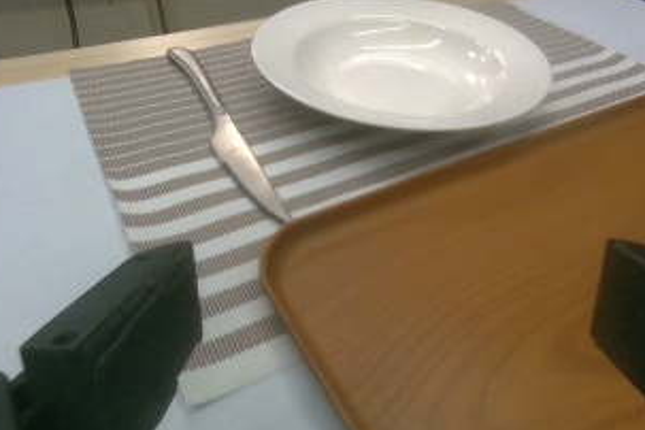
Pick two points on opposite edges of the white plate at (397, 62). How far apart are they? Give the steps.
True size ≈ 20.5 cm
Edges: (251, 50), (550, 75)
Size in pixels = √((550 - 251)² + (75 - 50)²) = 300 px
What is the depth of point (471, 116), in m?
0.286
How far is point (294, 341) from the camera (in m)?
0.186
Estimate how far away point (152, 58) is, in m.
0.369
